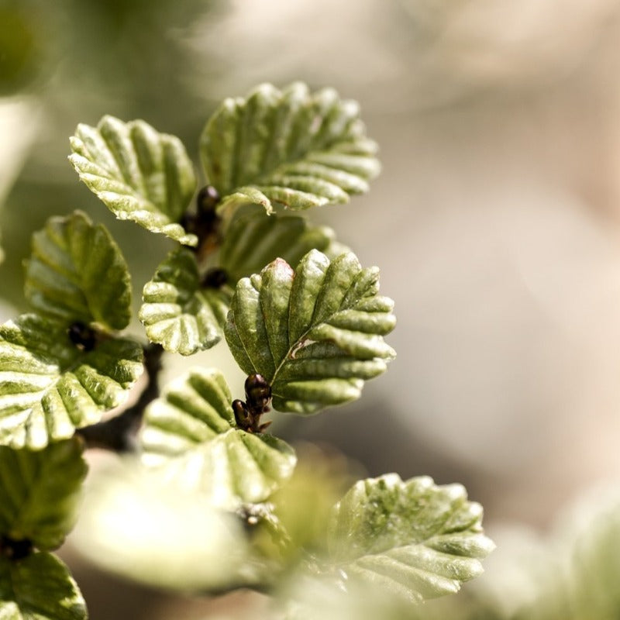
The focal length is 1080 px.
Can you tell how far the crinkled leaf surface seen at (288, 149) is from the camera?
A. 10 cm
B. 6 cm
A
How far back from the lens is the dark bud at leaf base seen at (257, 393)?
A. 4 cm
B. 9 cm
B
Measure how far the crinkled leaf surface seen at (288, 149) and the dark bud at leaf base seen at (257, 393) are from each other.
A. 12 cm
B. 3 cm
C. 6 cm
B
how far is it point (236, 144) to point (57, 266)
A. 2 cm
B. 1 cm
A
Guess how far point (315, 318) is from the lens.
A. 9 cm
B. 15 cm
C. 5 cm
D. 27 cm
A
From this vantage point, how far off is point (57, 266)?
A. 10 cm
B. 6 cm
A
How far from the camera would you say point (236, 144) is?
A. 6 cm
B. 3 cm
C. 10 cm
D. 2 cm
C
